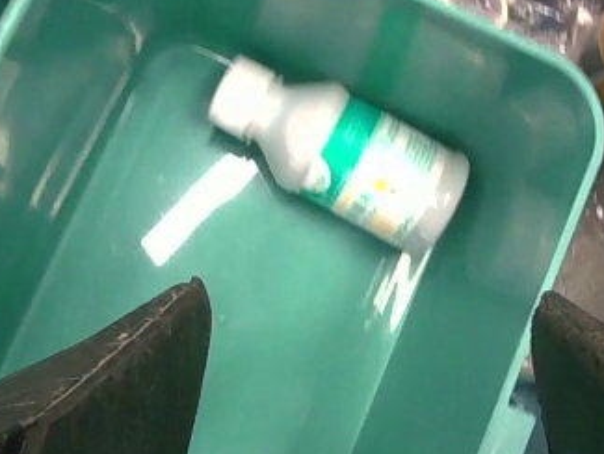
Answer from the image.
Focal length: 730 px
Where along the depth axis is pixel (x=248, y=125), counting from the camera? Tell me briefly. Pixel (x=248, y=125) appears at a camera distance of 27.8 cm.
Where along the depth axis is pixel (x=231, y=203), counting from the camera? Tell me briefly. Pixel (x=231, y=203) appears at a camera distance of 30.7 cm.
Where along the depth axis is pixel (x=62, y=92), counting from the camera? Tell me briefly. Pixel (x=62, y=92) appears at a camera distance of 23.6 cm.
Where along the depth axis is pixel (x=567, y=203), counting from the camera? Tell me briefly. Pixel (x=567, y=203) appears at a camera distance of 19.6 cm.
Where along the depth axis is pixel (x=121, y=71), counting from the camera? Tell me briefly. Pixel (x=121, y=71) appears at a camera distance of 29.1 cm.
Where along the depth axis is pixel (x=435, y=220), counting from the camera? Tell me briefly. Pixel (x=435, y=220) appears at a camera distance of 27.1 cm.
